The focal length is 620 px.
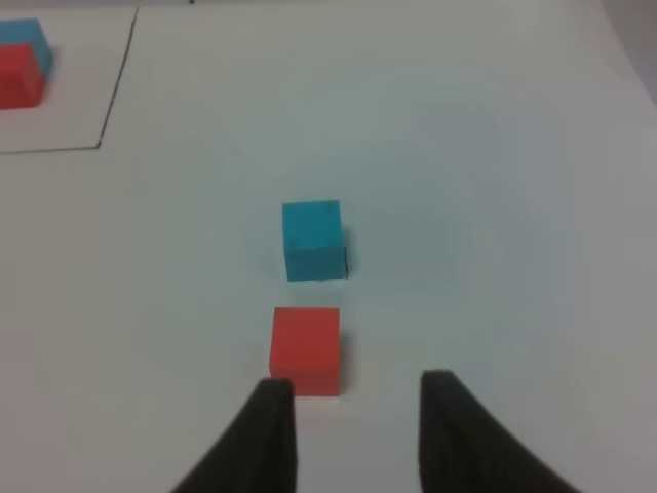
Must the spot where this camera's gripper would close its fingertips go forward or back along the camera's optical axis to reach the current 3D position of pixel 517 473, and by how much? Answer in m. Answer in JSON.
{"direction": "back", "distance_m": 0.038}

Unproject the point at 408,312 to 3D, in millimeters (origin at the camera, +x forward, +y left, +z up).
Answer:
(424, -56, -43)

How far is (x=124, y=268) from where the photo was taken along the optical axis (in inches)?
17.84

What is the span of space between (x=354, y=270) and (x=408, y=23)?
32.4 centimetres

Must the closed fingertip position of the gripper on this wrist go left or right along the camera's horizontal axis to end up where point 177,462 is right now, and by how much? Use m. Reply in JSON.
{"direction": "left", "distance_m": 0.092}

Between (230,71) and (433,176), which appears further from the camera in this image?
(230,71)

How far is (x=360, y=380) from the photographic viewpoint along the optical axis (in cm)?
39.3

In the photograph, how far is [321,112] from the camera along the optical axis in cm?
55.9

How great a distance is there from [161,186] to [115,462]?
8.87 inches

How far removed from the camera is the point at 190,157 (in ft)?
1.726

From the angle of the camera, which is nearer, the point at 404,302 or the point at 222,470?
the point at 222,470

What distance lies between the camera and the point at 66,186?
0.508m

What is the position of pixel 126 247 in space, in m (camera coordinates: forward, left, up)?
(0.466, 0.149, 0.003)

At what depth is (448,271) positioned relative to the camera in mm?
444

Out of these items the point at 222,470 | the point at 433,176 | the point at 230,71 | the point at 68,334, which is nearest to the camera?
the point at 222,470

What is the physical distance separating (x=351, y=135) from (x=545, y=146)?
0.535 ft

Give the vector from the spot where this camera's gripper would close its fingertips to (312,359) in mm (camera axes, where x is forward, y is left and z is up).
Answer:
(243, 13, -34)

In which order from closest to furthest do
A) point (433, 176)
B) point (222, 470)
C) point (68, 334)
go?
1. point (222, 470)
2. point (68, 334)
3. point (433, 176)

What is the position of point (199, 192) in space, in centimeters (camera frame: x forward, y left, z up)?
(50.0, 10.2, 4.7)

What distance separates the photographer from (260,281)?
0.444m

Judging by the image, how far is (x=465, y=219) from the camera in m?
0.474

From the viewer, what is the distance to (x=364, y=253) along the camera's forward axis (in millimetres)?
457

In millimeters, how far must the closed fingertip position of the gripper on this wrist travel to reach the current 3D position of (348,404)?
272

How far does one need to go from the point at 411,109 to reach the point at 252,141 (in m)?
0.146

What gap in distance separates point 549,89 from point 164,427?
43.8cm

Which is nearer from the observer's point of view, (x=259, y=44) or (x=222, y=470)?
(x=222, y=470)

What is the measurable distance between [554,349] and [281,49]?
0.394 metres
